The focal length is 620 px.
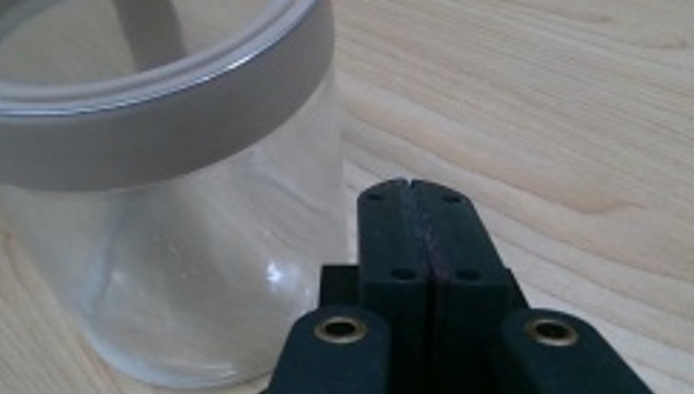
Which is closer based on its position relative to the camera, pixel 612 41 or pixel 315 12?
pixel 315 12

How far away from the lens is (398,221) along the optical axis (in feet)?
0.318

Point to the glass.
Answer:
[167, 155]

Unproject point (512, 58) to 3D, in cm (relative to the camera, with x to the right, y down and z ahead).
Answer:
(6.6, -5.5, 24.7)

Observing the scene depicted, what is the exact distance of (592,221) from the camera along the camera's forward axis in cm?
18.9

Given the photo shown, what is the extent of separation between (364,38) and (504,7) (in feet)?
0.211

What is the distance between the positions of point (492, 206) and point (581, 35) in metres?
0.105

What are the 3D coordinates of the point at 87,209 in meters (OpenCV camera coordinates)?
(-0.046, 0.002, 0.111)

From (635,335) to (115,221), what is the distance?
0.433 feet

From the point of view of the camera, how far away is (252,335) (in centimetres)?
15.1

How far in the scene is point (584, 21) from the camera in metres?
0.262

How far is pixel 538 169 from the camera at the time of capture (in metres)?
0.204

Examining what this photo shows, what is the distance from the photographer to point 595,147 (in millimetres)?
210

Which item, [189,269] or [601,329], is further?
[601,329]

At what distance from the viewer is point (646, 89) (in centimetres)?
22.9

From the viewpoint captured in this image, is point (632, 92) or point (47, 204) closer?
point (47, 204)

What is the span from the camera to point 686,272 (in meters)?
0.174

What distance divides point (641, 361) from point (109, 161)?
0.136 metres
